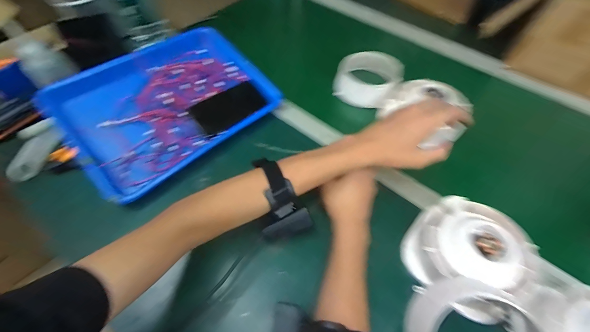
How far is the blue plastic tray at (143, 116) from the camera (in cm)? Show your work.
Opposite edges: (77, 159), (239, 51)
True span ≈ 36.4 cm
Span in pixels = sqrt((239 - 77)^2 + (159 - 51)^2) = 195 px
Focal length ≈ 260 px
Distance = focal length * true span / span in pixels = 260 * 36.4 / 195 = 48.5 cm
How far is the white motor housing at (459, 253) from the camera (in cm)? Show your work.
Opposite edges: (414, 220), (533, 282)
True span ≈ 17.6 cm
Span in pixels = sqrt((533 - 414)^2 + (282 - 220)^2) = 134 px
Distance = focal length * true span / span in pixels = 260 * 17.6 / 134 = 34.1 cm
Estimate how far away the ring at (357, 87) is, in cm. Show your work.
Opposite edges: (333, 79), (403, 79)
True span ≈ 15.0 cm
Span in pixels = 403 - 333 = 70 px
Distance = focal length * true span / span in pixels = 260 * 15.0 / 70 = 55.7 cm
